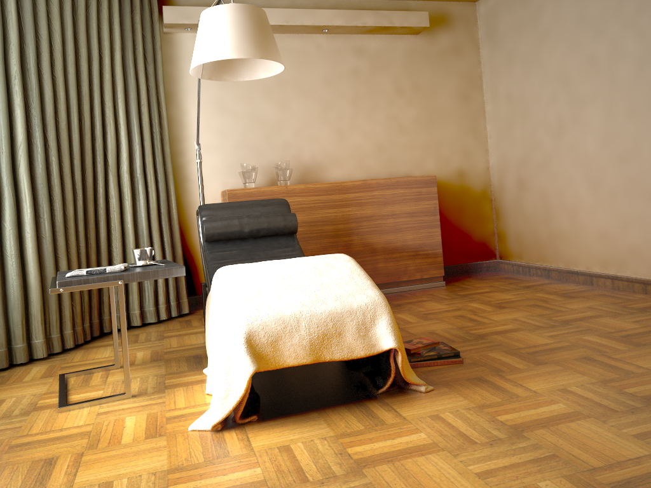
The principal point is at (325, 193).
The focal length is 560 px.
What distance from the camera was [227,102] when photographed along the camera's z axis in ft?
14.8

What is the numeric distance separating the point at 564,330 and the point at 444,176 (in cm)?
233

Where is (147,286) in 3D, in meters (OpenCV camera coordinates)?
(-1.22, 0.64, 3.87)

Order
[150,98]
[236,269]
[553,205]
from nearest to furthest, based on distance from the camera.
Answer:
1. [236,269]
2. [150,98]
3. [553,205]

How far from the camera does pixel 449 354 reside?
2.49 m

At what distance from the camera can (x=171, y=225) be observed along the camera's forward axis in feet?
13.5

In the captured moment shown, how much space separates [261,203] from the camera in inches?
140

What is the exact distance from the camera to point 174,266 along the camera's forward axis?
2.50m

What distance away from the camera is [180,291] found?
4.09 m

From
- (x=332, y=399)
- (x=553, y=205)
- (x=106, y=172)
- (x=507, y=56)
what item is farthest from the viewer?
(x=507, y=56)

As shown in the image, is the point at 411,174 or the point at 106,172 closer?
the point at 106,172

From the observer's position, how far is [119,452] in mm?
1814

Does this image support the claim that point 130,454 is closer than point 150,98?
Yes

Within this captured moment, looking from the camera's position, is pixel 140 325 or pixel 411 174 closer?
pixel 140 325

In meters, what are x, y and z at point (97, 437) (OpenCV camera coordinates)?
(-0.79, 0.85, 1.95)

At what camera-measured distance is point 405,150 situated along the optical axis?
4925mm

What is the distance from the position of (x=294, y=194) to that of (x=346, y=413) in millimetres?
2346

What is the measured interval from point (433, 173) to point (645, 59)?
195cm

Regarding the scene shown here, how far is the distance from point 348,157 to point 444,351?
2.50m

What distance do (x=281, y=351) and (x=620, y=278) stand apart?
280 centimetres

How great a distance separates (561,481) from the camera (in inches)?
55.9

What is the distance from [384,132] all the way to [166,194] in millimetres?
1921

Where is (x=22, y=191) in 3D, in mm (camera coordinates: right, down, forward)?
(-1674, -11, 3102)
